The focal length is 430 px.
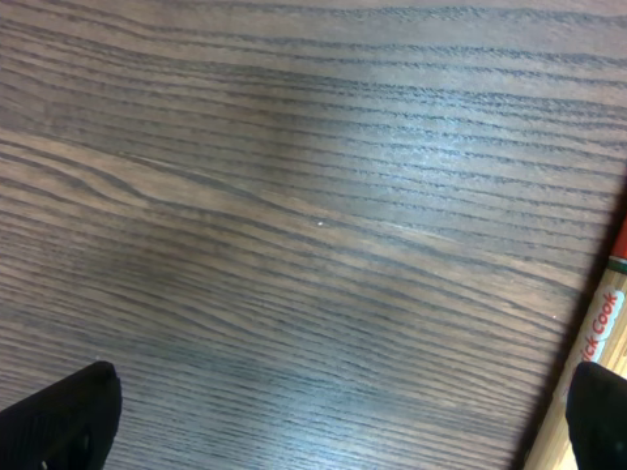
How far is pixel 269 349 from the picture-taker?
0.607 ft

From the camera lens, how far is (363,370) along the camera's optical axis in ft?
0.609

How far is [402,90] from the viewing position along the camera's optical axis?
17.0 cm

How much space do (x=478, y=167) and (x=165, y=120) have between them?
12.9 centimetres

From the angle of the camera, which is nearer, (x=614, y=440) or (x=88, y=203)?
(x=614, y=440)

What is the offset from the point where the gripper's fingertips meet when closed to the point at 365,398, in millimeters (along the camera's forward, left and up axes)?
(93, -18, -39)

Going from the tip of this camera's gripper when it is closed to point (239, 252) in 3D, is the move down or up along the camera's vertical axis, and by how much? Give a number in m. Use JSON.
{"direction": "up", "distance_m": 0.027}

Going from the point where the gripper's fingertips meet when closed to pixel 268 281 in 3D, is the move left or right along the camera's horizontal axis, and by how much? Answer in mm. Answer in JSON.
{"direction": "left", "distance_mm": 23}

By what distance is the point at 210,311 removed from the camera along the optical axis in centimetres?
18.3

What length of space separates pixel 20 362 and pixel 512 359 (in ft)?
0.706

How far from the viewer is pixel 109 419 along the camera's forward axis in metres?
0.092

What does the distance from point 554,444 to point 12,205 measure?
0.252 meters

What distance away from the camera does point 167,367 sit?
0.187 meters

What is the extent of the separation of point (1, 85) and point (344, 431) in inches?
7.93

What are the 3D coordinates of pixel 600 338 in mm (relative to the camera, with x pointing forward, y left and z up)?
(168, -119, -43)

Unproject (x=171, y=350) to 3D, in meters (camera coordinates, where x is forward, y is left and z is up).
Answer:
(0.186, 0.061, -0.050)

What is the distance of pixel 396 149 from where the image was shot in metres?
0.173

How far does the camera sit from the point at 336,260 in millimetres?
179

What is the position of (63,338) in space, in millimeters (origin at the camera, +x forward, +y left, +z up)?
(186, 107, -44)

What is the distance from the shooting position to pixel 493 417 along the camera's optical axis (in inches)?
7.39

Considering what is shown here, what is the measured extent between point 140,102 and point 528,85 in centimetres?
15.7

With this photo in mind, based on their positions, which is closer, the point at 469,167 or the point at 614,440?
the point at 614,440

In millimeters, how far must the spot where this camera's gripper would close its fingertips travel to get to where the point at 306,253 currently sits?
88

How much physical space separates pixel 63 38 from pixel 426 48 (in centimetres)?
14.3
